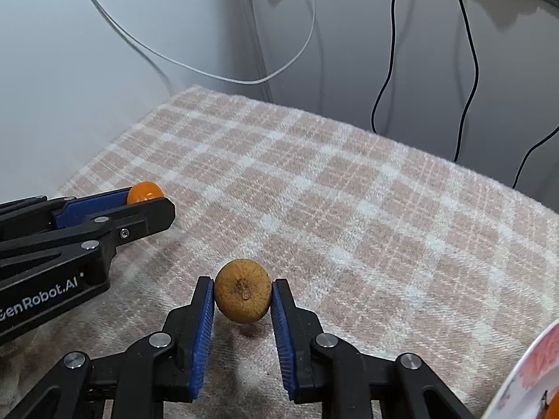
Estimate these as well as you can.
Query: If you guide a person sharing the camera's view toward the orange fruit located at (145, 192) by clock directions, with 12 straight ahead, is it closer to 9 o'clock or 3 o'clock?
Result: 9 o'clock
Query: Would moving the orange fruit located at (145, 192) a bit to the left, as the camera sees it, bring it sideways closer to the round brown fruit located at (242, 296)?
Result: no
Query: Which of the round brown fruit located at (242, 296) or the orange fruit located at (145, 192) could a straight wire from the camera reach using the shorter length?
Result: the round brown fruit
